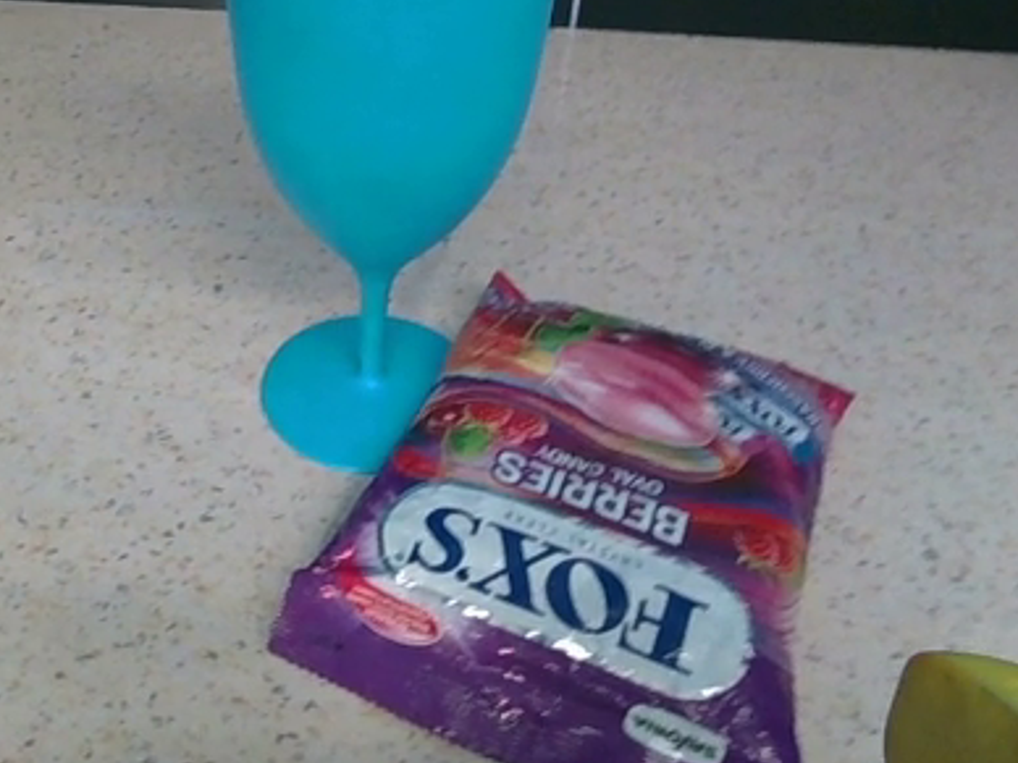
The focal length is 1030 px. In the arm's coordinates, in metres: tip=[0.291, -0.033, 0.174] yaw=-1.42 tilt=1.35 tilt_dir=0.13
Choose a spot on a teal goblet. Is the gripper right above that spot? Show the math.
Teal goblet: pixel (389, 95)
Going straight down, the gripper lands: below the image
Gap right in the image ≈ 0.004 m
Gap up in the image ≈ 0.163 m
Image right, in the arm's axes = (cos(yaw), sin(yaw)) = (cos(-1.42), sin(-1.42)) = (0.150, -0.989)
Image up, in the arm's axes = (-sin(yaw), cos(yaw)) = (0.989, 0.150)
Move = gap right × image right + gap up × image up = 0.004 × (0.150, -0.989) + 0.163 × (0.989, 0.150) = (0.162, 0.020) m
Goal = tip + move = (0.291, -0.033) + (0.162, 0.020) = (0.453, -0.013) m
Distance to move = √(0.162² + 0.020²) = 0.163 m
Lined up (within 0.02 m)? 0.163 ≥ 0.02, so no
